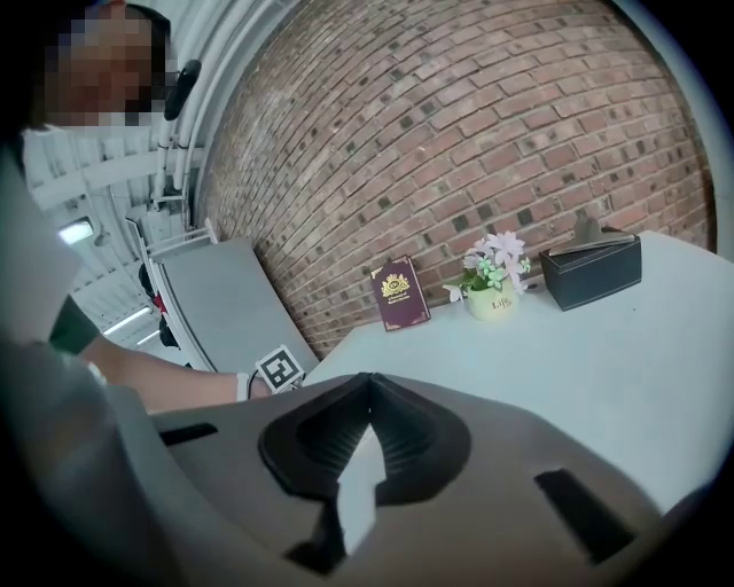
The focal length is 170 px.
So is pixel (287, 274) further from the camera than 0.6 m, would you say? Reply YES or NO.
YES
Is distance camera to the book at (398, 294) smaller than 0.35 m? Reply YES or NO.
NO
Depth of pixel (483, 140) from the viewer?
~0.337 m
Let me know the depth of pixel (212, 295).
~0.682 m
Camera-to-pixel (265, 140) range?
~0.655 m
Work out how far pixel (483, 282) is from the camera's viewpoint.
~0.348 m
